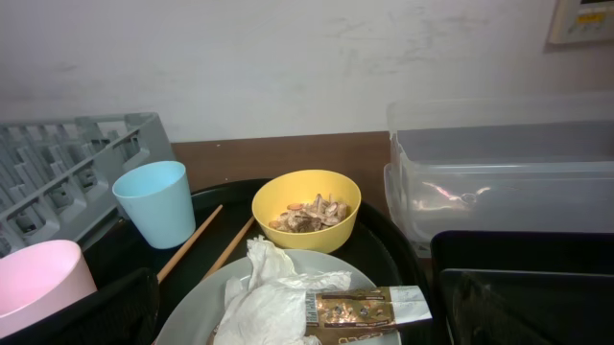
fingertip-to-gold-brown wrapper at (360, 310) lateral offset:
40 millimeters right.
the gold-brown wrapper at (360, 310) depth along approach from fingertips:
91 millimeters.
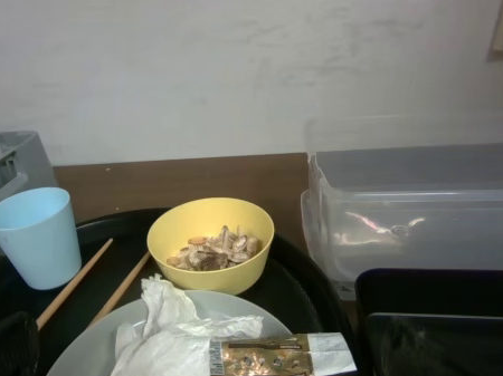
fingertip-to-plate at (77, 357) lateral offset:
98 millimeters left.
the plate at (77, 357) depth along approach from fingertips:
124 millimeters.
